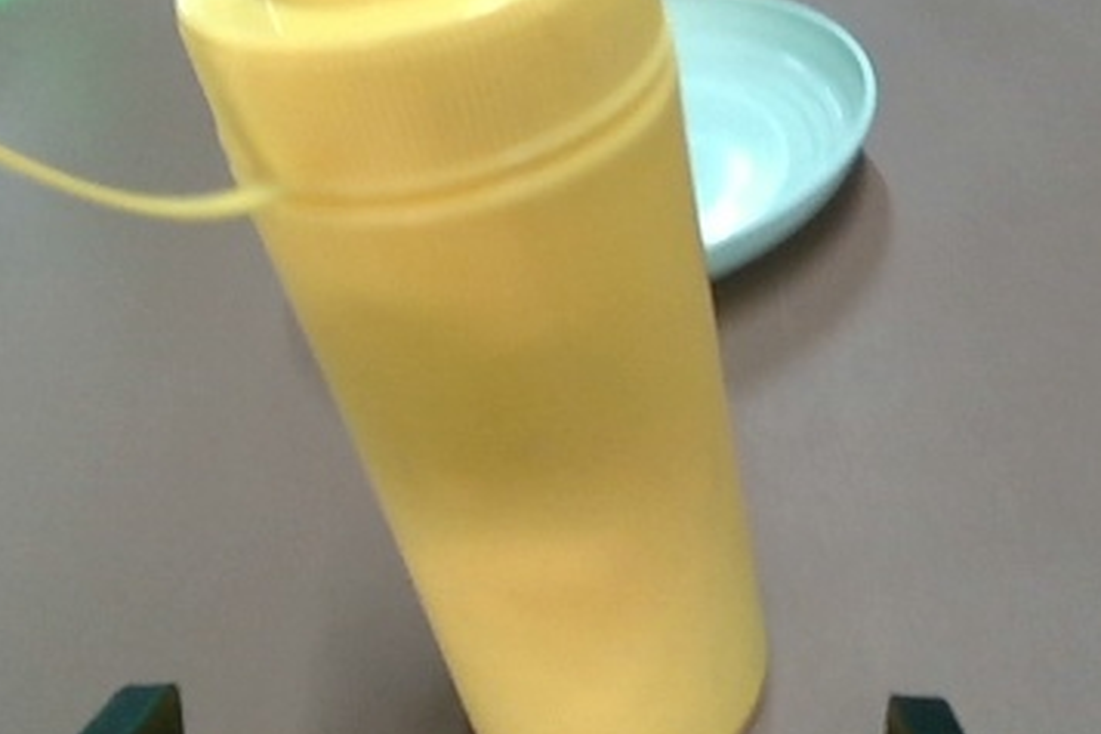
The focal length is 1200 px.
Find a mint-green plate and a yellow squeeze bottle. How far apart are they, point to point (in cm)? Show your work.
Mint-green plate: pixel (778, 84), depth ≈ 42.8 cm
Yellow squeeze bottle: pixel (427, 38), depth ≈ 12.4 cm
Gap across the image ≈ 8.9 cm
Depth gap = 42.8 - 12.4 = 30.4 cm
Distance = √(gap across the image² + depth gap²) = √(8.9² + 30.4²) = 31.7 cm
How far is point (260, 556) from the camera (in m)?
0.298
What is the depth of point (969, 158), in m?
0.387
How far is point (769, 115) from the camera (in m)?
0.416
